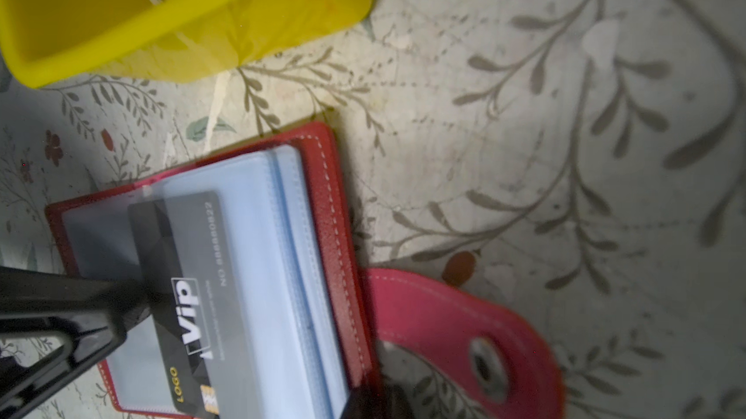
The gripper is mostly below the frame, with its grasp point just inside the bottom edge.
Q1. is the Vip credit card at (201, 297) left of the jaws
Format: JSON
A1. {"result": true}

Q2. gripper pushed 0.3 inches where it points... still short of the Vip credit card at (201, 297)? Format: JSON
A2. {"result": true}

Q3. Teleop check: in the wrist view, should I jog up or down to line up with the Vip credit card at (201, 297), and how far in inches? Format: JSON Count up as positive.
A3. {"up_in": 1.0}

